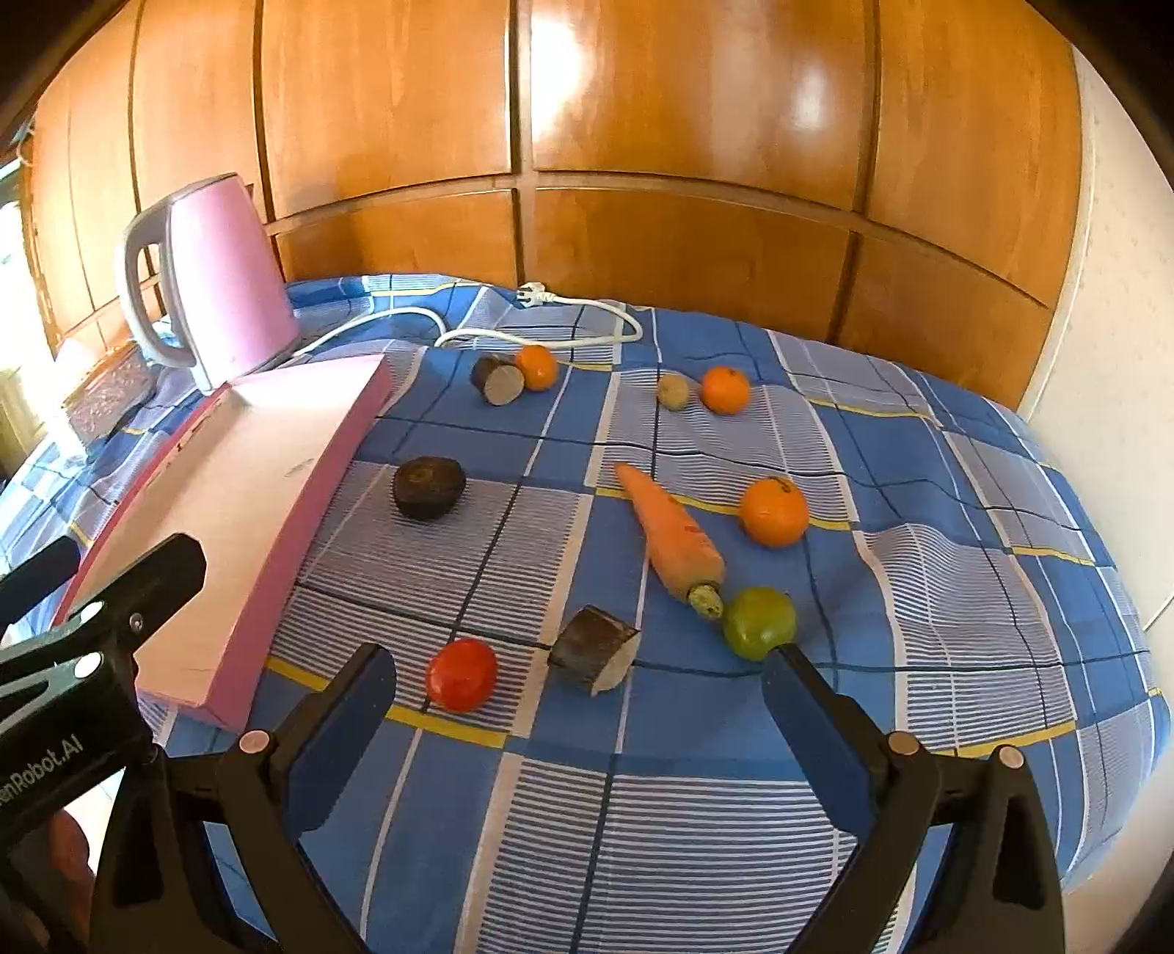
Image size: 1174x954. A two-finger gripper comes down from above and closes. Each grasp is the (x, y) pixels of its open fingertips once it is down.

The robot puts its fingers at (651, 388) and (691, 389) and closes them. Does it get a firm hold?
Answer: Yes

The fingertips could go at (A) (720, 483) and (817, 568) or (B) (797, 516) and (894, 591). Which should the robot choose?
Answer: A

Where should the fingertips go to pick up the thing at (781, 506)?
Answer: [[707, 487], [835, 557]]

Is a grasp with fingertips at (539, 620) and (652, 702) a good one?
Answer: Yes

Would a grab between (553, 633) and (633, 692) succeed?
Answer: Yes

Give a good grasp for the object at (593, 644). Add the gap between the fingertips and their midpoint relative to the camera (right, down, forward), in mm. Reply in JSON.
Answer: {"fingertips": [[547, 631], [643, 689]], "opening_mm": 47, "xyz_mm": [6, 59, 173]}

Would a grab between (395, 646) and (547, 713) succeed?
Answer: Yes

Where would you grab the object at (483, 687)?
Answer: [[405, 705], [522, 652]]

